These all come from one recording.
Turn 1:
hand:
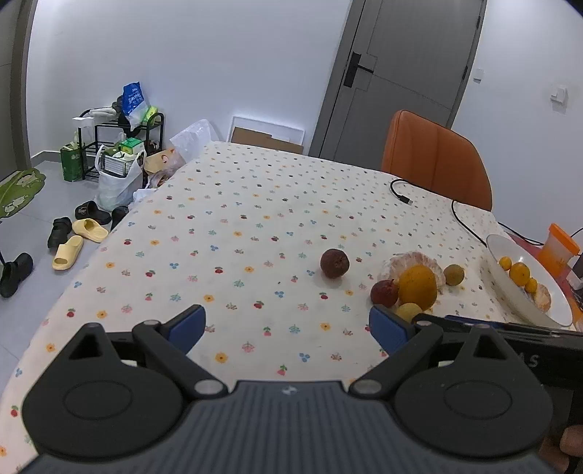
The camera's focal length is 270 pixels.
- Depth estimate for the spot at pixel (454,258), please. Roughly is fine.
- roughly 32 cm
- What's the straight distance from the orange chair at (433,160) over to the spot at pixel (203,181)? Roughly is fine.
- roughly 63 cm
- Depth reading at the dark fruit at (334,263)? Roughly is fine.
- roughly 23 cm
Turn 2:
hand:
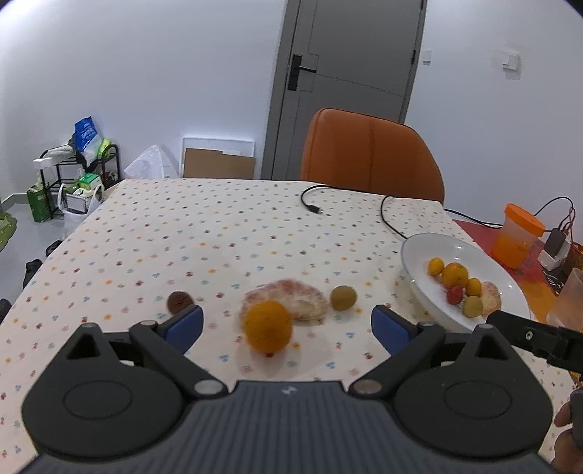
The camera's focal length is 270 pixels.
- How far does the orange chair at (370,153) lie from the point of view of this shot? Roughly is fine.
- roughly 67 cm
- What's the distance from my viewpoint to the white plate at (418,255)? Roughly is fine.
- roughly 33 cm
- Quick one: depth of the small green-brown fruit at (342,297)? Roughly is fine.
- roughly 26 cm
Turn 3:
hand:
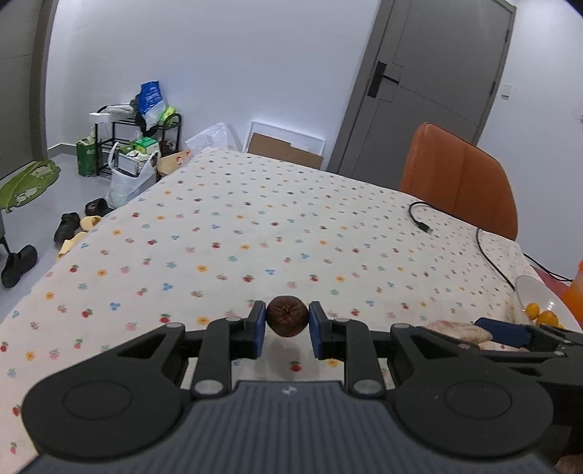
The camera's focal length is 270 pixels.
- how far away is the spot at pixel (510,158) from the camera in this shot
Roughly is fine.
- roughly 103 cm
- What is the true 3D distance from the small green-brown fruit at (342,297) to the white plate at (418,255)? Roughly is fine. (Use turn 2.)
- roughly 15 cm
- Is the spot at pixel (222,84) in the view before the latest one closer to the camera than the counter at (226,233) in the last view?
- nope
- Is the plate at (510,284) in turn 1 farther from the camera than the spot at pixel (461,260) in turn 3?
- nope
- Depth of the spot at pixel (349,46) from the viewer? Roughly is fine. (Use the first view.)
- roughly 124 cm
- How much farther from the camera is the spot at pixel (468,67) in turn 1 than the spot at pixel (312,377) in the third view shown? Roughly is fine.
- 104 cm
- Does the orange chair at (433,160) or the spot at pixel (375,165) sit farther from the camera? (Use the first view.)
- the spot at pixel (375,165)
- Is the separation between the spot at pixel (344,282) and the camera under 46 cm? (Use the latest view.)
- yep
